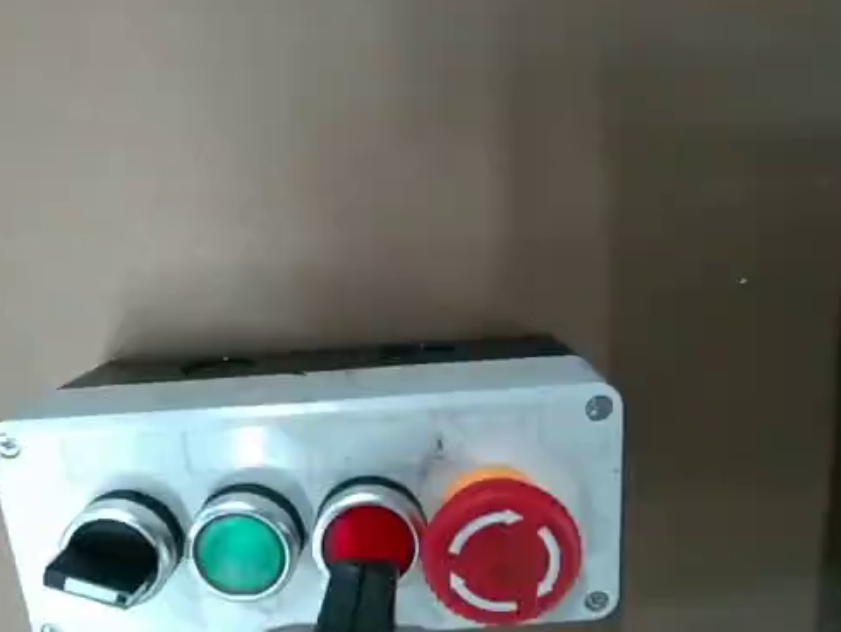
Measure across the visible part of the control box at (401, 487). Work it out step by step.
Actual size ≈ 16.8 cm
Opposite edges: (3, 511), (619, 475)
Size in pixels = √((619 - 3)² + (511 - 475)²) = 617 px
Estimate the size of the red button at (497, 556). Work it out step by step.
Actual size ≈ 3.7 cm
Opposite edges: (448, 606), (555, 499)
Size in pixels = √((555 - 448)² + (606 - 499)²) = 151 px
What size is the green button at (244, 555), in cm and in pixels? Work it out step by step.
Actual size ≈ 2.3 cm
Opposite edges: (194, 555), (284, 555)
Size in pixels = 284 - 194 = 90 px
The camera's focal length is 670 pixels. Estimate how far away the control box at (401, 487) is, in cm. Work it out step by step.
Distance from the camera = focal length · actual size / size in pixels = 670 · 16.8 / 617 = 18.2 cm
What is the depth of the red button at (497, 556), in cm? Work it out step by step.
Distance from the camera = focal length · actual size / size in pixels = 670 · 3.7 / 151 = 16.4 cm
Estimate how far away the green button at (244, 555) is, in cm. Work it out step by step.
Distance from the camera = focal length · actual size / size in pixels = 670 · 2.3 / 90 = 17.1 cm
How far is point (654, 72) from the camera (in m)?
0.211
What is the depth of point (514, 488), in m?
0.159
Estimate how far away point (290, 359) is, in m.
0.231
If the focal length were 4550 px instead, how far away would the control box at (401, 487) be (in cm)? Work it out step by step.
Distance from the camera = focal length · actual size / size in pixels = 4550 · 16.8 / 617 = 123.9 cm
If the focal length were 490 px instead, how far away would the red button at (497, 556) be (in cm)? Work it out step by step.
Distance from the camera = focal length · actual size / size in pixels = 490 · 3.7 / 151 = 12.0 cm
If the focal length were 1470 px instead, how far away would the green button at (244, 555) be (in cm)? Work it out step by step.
Distance from the camera = focal length · actual size / size in pixels = 1470 · 2.3 / 90 = 37.6 cm
